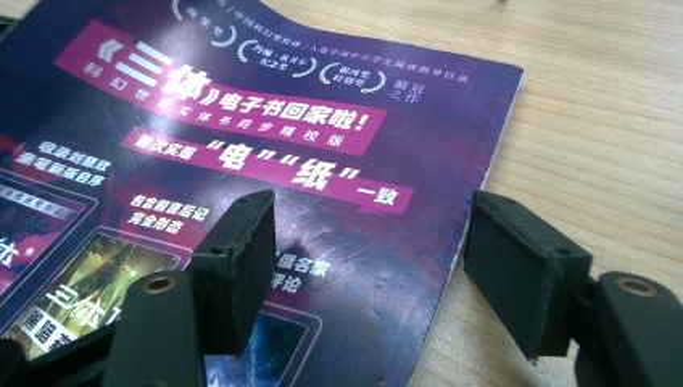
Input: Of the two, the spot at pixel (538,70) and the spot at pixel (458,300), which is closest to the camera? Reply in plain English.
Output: Of the spot at pixel (538,70) and the spot at pixel (458,300), the one in front from the camera's view is the spot at pixel (458,300).
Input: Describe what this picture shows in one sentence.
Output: Two black gripper fingers are in front of a glossy, dark purple and blue booklet with Chinese text and pink banners, lying on a light wood-grain surface.
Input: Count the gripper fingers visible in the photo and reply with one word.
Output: Two
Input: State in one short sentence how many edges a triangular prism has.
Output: A triangular prism has nine edges.
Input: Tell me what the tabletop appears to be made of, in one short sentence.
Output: The tabletop appears to be made of light-colored wood or a wood-look laminate.
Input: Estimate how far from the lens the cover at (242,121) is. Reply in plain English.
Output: The depth of the cover at (242,121) is 131 mm.
